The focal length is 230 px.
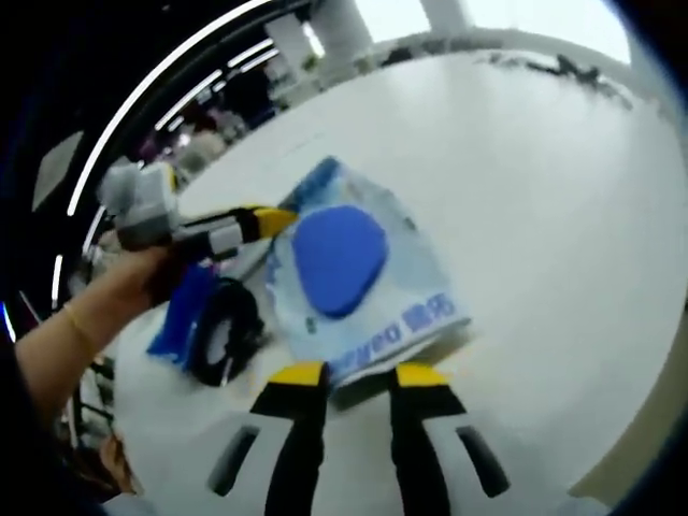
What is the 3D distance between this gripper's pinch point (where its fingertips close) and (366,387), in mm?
20

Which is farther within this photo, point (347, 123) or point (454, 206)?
point (347, 123)

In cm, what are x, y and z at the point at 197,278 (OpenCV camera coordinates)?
(-17.7, 1.9, 21.7)

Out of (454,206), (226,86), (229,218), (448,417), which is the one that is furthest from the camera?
(226,86)

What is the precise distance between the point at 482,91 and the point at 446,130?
21.1 centimetres

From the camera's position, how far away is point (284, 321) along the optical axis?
0.519ft

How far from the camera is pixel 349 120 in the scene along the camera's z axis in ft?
1.262

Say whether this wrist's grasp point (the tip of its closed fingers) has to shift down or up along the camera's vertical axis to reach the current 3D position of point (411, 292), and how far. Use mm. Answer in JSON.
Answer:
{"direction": "up", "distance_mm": 36}

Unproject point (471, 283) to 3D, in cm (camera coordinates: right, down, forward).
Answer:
(7.5, 1.4, 13.2)

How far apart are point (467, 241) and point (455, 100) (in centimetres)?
32.4

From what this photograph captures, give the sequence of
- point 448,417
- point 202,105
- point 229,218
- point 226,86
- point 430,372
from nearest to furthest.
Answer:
point 448,417 → point 430,372 → point 229,218 → point 226,86 → point 202,105

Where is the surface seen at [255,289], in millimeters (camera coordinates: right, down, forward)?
(-95, 27, 207)

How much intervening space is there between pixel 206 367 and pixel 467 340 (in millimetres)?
215

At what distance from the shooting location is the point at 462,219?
0.529 feet

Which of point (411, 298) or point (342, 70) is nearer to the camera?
point (411, 298)

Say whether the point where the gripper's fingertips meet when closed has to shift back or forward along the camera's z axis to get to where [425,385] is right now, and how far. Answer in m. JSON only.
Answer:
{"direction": "back", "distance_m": 0.044}

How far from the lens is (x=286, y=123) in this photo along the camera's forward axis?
0.612 meters

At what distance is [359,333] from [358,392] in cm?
3.7

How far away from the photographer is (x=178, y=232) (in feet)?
0.507

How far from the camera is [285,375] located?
0.304ft

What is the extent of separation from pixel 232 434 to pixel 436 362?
10.8 cm

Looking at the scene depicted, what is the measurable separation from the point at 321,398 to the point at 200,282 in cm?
20.7

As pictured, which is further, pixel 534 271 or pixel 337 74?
pixel 337 74

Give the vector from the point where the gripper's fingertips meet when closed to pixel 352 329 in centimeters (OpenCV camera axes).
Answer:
(-1.2, -1.3, 1.1)

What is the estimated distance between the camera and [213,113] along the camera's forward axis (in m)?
2.219

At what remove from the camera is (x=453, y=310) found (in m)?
0.112

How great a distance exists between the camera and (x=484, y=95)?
0.286 metres
